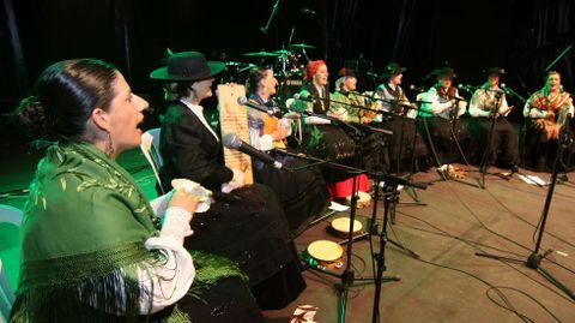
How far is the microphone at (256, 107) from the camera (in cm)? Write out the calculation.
Opposite edges: (237, 99), (277, 113)
Real span parallel to the image plane ≈ 24.8 cm
Apparent span = √((277 - 237)² + (113 - 99)²) = 42 px
Focal length ≈ 350 px
Depth = focal length · real span / apparent span = 350 · 24.8 / 42 = 206.7 cm
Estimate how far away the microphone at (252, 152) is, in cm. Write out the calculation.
Opposite edges: (222, 139), (282, 164)
Real span parallel to the image plane ≈ 30.1 cm
Apparent span = √((282 - 222)² + (164 - 139)²) = 65 px
Depth = focal length · real span / apparent span = 350 · 30.1 / 65 = 162.1 cm
